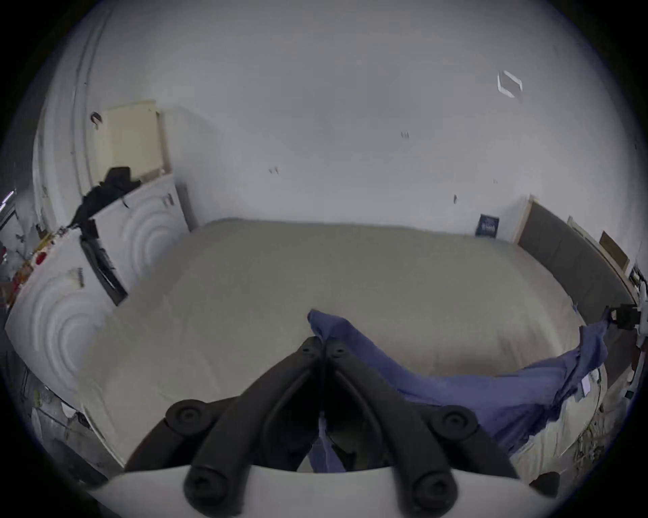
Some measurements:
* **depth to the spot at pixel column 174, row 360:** 334 mm
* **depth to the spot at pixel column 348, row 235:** 840 mm
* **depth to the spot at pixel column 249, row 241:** 787 mm
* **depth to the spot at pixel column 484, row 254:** 725 mm
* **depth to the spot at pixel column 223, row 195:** 977 mm
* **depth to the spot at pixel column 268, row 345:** 403 mm
